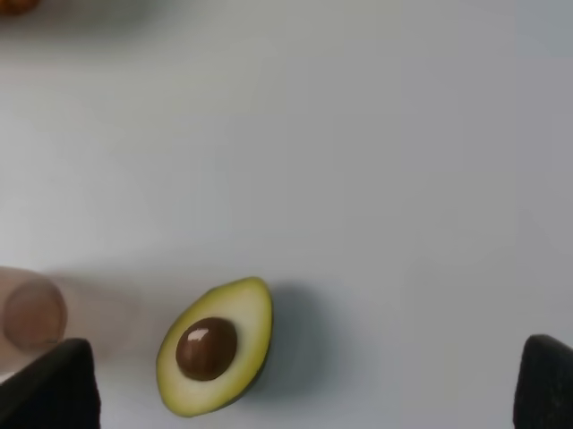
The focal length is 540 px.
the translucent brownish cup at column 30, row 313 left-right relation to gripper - left
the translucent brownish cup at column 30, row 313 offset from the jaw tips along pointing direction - 0.161 m
